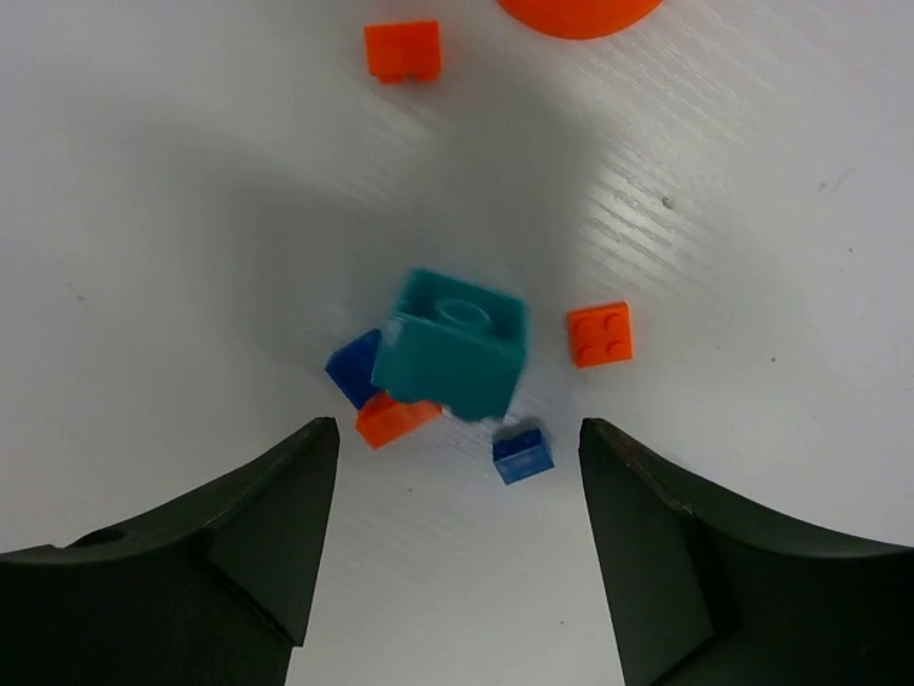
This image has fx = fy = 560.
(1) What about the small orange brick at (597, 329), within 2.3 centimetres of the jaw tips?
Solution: No.
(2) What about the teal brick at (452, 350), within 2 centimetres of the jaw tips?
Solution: No.
